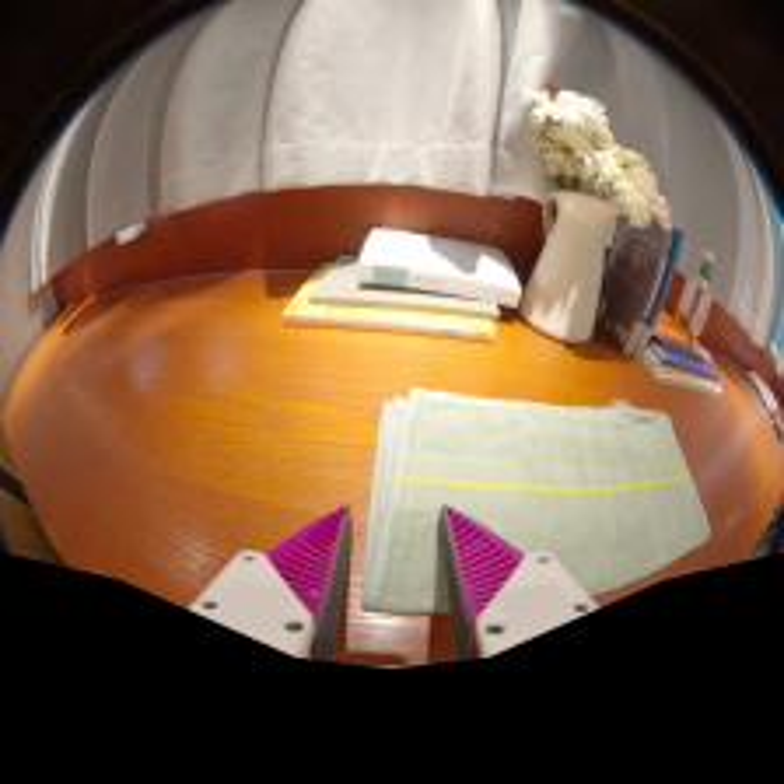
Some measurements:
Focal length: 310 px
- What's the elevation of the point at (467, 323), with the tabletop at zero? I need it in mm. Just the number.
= 17
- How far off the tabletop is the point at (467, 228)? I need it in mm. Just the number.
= 102
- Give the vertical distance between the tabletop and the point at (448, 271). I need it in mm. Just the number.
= 66
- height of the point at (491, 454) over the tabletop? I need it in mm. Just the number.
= 0
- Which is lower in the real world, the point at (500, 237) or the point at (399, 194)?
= point at (500, 237)
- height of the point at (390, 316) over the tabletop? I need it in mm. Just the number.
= 17
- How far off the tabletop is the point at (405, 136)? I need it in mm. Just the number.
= 261
